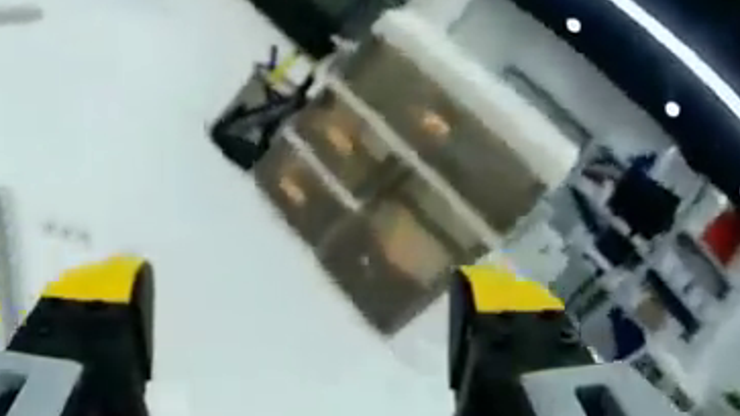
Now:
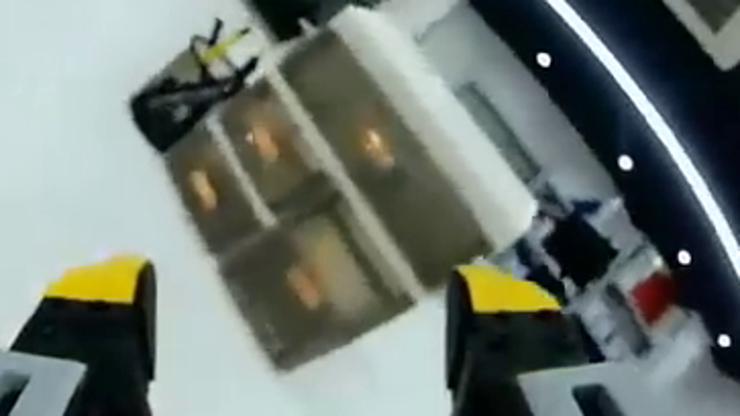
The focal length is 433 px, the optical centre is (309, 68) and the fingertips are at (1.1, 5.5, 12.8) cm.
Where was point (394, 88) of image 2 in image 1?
[444, 75]
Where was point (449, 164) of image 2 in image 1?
[498, 126]
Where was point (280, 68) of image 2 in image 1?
[338, 75]
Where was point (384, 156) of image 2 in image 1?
[443, 131]
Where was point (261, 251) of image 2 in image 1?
[351, 234]
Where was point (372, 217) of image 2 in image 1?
[441, 184]
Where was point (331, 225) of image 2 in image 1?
[400, 202]
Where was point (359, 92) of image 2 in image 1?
[413, 84]
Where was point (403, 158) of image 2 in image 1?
[459, 130]
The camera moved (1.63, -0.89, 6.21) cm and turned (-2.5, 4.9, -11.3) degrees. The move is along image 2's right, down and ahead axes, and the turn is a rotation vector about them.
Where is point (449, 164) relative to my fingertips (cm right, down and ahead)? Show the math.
In image 1: (498, 126)
Lens distortion: too large to triangulate
Depth ≈ 29.0 cm
Right of the camera ≈ 9.9 cm
Down from the camera ≈ 6.8 cm
From the fingertips = (right, down, depth) − fingertips = (9.9, 6.8, 29.0) − (1.1, 5.5, 12.8) = (8.8, 1.3, 16.2) cm
Would the fingertips close on that exact spot? no
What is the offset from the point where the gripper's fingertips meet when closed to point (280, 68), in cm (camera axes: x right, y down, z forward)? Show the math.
In image 1: (338, 75)
Lens distortion: small
Corrected for the turn = (338, 75) rotated by (2.5, -4.9, 11.3) degrees = (301, 58)
Disparity in x = 301 − 280 = 21 px
Pixels from centre = 301 − 309 = -8 px
Depth = (focal length × move right − pixels from centre × move ahead) / disparity = (433 × 1.63 − (-8) × 6.21) / 21 = (705.79 − (-49.68)) / 21 = 755.47 / 21 = 36.0 cm
Right of the camera = (x − centre x) × depth / focal length = (280 − 309) × 36.0 / 433 = -2.4 cm
Down from the camera = (y − centre y) × depth / focal length = (68 − 68) × 36.0 / 433 = 0.0 cm
From the fingertips = (right, down, depth) − fingertips = (-2.4, 0.0, 36.0) − (1.1, 5.5, 12.8) = (-3.5, -5.5, 23.2) cm
Would the fingertips close on that exact spot? no
